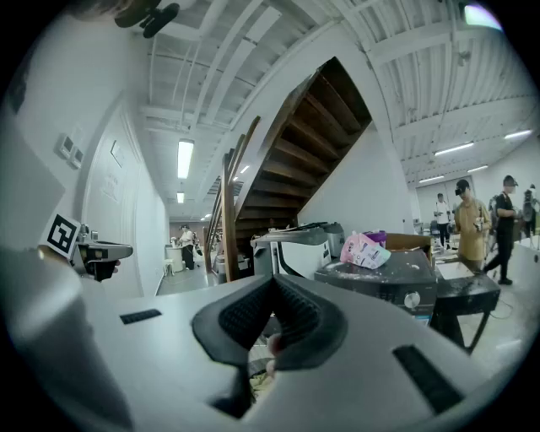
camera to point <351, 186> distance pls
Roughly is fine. 172 cm
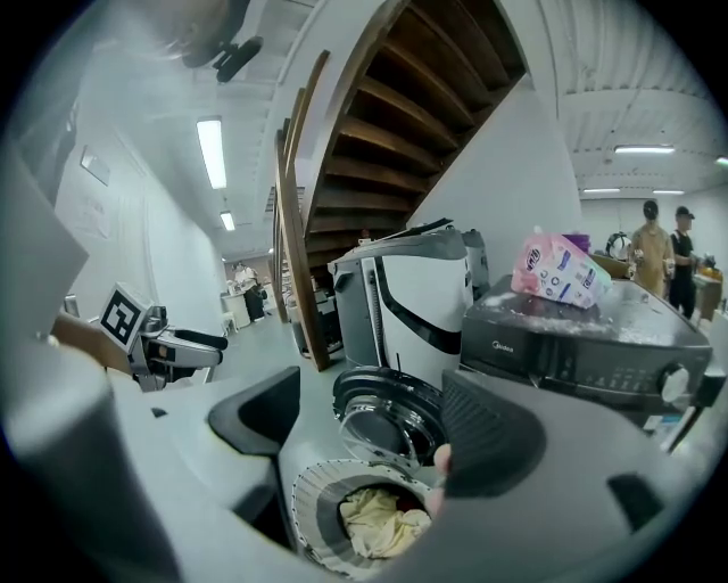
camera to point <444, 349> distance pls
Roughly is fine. 61 cm
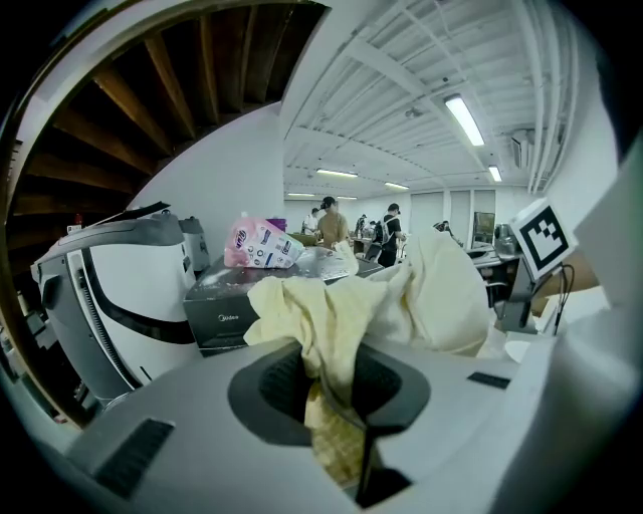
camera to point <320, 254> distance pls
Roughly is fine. 68 cm
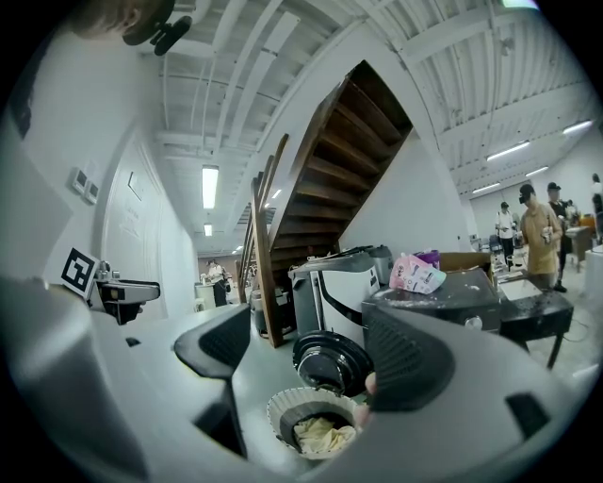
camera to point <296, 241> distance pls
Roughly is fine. 204 cm
